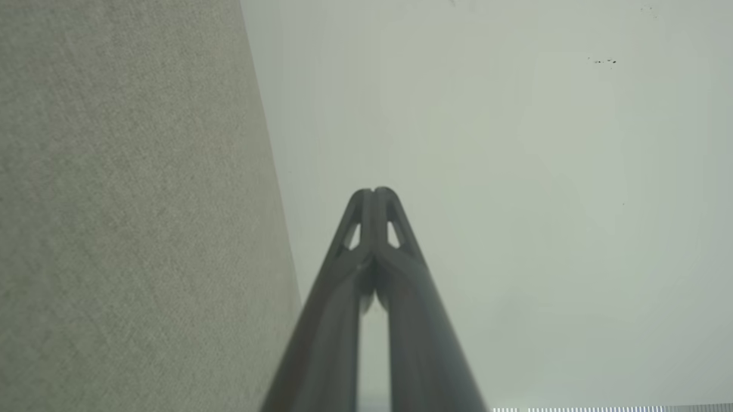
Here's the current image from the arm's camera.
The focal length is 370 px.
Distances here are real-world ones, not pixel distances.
Pixel x=585, y=108 lies at a distance from pixel x=626, y=79 of about 8 centimetres.
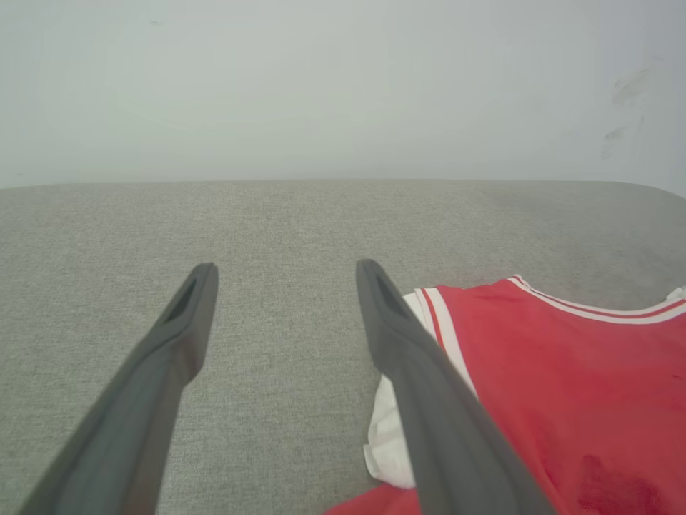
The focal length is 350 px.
Pixel x=130, y=251 lies at a distance from pixel x=39, y=455 of about 17 centimetres.
